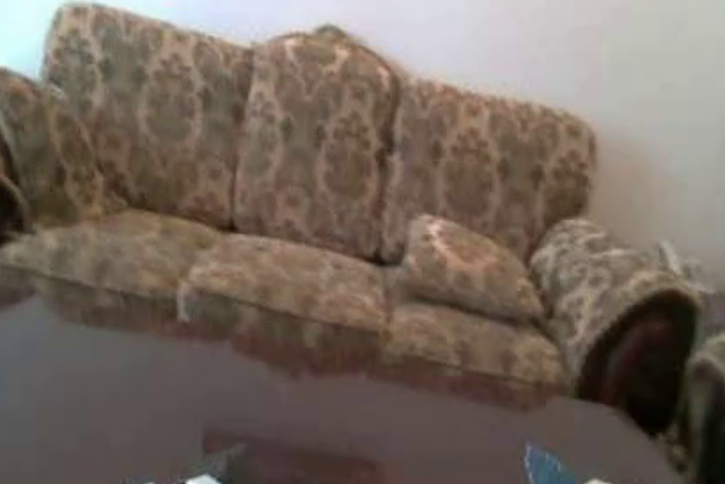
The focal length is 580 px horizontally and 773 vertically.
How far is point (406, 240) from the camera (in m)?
2.10
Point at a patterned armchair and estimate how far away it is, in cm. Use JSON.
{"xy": [218, 187], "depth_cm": 211.1}
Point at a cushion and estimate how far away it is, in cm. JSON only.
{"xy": [321, 94], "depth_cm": 210.8}
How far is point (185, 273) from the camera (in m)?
1.64
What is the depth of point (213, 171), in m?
2.11
